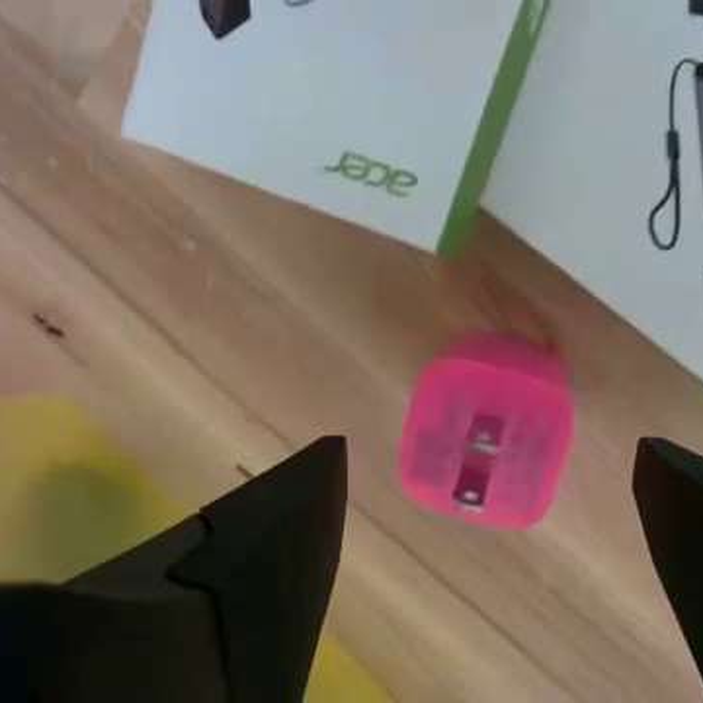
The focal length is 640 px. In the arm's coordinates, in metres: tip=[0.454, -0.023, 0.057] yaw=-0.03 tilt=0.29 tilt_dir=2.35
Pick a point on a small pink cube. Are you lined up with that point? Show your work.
Small pink cube: at (483, 434)
Going straight down, the gripper lands at: (508, 436)
Gap right in the picture ≈ -0.006 m
Gap up in the picture ≈ 0.001 m
Picture right, in the arm's axes = (cos(yaw), sin(yaw)) = (cos(-0.03), sin(-0.03)) = (1.000, -0.030)
Picture up, in the arm's axes = (-sin(yaw), cos(yaw)) = (0.030, 1.000)
Move = gap right × picture right + gap up × picture up = -0.006 × (1.000, -0.030) + 0.001 × (0.030, 1.000) = (-0.006, 0.001) m
New position = tip + move = (0.454, -0.023) + (-0.006, 0.001) = (0.448, -0.022) m
Distance to move = √((-0.006)² + 0.001²) = 0.006 m
Lined up (within 0.02 m)? 0.006 < 0.02, so yes
